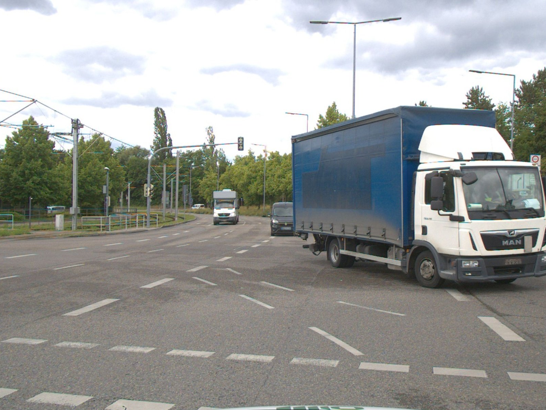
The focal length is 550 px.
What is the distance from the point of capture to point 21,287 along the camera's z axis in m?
11.6

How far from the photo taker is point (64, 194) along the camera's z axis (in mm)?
62873

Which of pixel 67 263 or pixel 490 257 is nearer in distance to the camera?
pixel 490 257

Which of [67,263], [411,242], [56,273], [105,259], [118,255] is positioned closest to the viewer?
[411,242]

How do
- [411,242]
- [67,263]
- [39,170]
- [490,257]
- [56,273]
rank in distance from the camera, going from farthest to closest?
[39,170], [67,263], [56,273], [411,242], [490,257]

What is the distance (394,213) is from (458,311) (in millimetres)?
3892

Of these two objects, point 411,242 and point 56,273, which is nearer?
point 411,242

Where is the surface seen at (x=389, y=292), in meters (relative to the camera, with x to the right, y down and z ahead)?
(2.21, 1.59, 10.43)

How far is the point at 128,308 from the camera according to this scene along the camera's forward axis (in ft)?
29.4

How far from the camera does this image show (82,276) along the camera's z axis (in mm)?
13389

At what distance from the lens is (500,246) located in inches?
430

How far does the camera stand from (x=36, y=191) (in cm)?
6061

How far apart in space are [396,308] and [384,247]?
397 centimetres

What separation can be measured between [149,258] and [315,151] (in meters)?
6.81

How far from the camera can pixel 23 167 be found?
59.9m

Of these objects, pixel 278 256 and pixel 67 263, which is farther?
pixel 278 256

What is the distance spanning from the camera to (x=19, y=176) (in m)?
59.9

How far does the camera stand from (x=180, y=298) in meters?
9.98

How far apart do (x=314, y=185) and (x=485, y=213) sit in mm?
6112

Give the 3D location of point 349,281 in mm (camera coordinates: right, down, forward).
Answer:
(1684, 1608, 12092)

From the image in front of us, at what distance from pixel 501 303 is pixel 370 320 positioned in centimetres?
296

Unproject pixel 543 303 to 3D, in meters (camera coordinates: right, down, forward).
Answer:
(4.58, 1.59, 9.18)

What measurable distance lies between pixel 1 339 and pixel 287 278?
7.14 meters
